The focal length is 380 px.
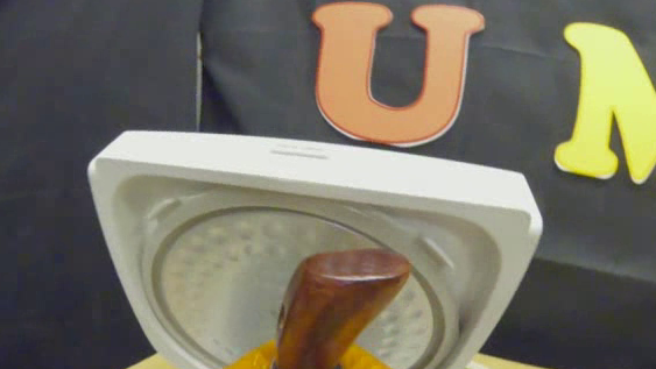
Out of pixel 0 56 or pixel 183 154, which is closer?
pixel 183 154

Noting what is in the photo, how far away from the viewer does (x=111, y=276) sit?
72.0 cm

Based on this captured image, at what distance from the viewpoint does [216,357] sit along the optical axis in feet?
0.689

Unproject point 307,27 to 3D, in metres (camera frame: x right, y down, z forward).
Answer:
(-0.034, -0.334, 0.641)

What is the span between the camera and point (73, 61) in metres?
0.588

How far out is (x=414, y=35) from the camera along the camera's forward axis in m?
0.607

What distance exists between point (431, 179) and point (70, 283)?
0.814 meters

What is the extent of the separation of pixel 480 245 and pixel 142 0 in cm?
75.6

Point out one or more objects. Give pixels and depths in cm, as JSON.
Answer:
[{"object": "wooden spoon", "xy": [323, 317], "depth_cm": 8.7}, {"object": "rice cooker", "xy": [315, 235], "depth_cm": 16.3}]

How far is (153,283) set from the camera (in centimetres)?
18.9

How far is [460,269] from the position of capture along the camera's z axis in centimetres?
16.3

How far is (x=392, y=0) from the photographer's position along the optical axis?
60.3cm

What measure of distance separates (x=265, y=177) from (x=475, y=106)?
0.547 m

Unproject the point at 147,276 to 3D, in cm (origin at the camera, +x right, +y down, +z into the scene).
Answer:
(-10.1, 5.8, 18.6)

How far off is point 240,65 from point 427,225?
2.046ft

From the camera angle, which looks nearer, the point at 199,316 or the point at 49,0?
the point at 199,316

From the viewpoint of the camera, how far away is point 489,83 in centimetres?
57.5

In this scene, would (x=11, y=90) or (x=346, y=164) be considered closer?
(x=346, y=164)
